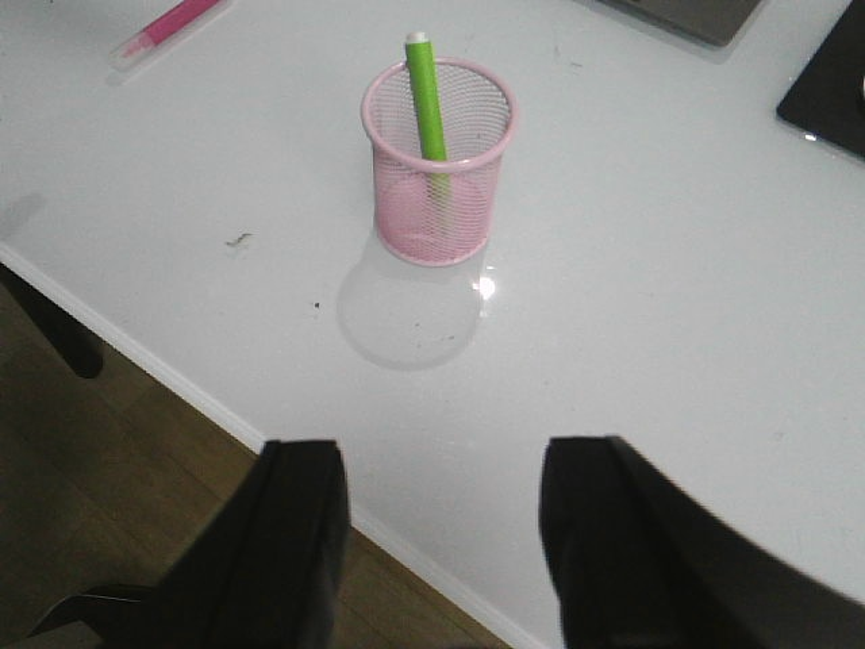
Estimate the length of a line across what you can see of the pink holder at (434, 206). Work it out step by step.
True size ≈ 7.4 cm
Edge pixels: (374, 169), (501, 155)
Size in pixels = sqrt((501 - 374)^2 + (169 - 155)^2) = 128 px
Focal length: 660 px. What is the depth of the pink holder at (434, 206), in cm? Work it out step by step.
Depth = focal length * true size / size in pixels = 660 * 7.4 / 128 = 38.2 cm
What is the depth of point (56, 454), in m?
1.139
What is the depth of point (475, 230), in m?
0.425
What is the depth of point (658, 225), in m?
0.469
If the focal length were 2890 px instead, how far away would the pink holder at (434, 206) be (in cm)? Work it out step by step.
Depth = focal length * true size / size in pixels = 2890 * 7.4 / 128 = 167.1 cm
